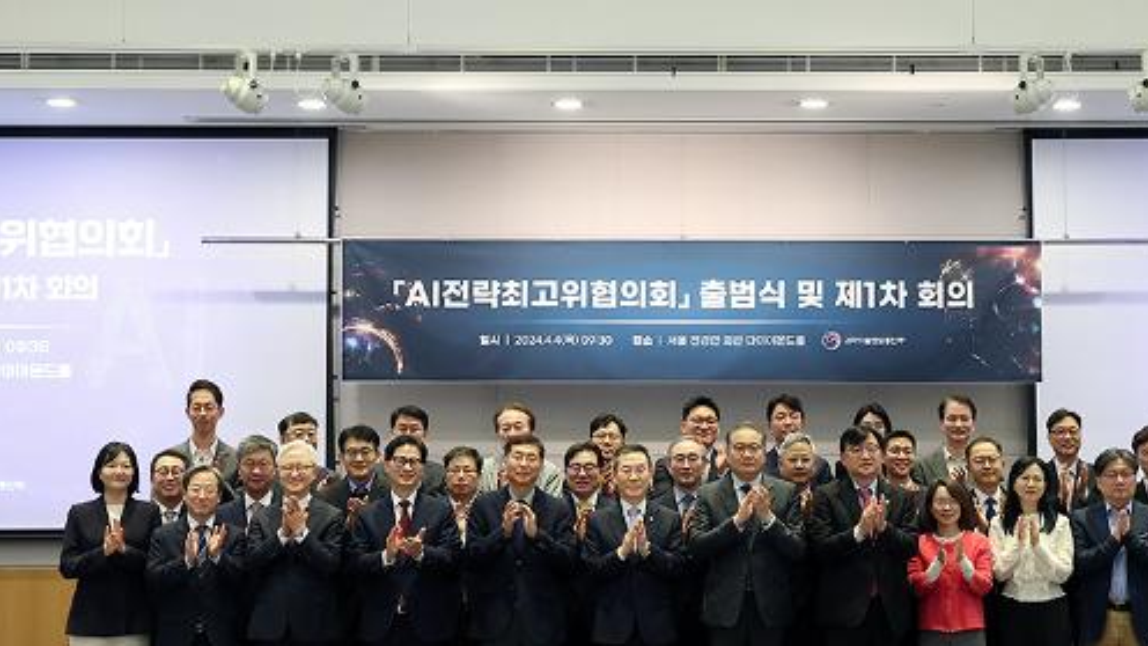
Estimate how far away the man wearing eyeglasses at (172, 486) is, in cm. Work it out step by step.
Endpoints: (169, 448), (168, 522)
Real span ≈ 25.1 cm
Span in the image = sqrt((169 - 168)^2 + (522 - 448)^2) = 74 px
Focal length ≈ 1840 px
Depth = focal length * real span / span in the image = 1840 * 25.1 / 74 = 624.1 cm
